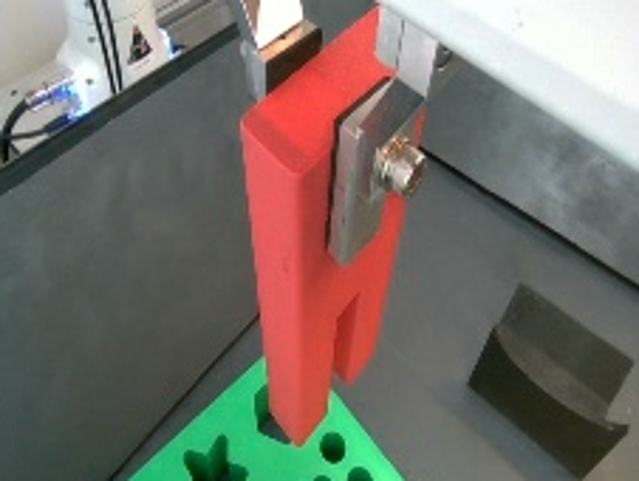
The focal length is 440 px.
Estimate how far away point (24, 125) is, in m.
0.650
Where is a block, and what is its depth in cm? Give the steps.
Position in the image: (561, 406)
Edges: (521, 427), (592, 332)
Apparent size = sqrt((592 - 521)^2 + (427 - 332)^2) = 119 px
True size: about 11.2 cm
Depth = focal length * true size / apparent size = 440 * 11.2 / 119 = 41.4 cm
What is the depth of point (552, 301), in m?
0.522
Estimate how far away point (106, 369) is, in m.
0.410
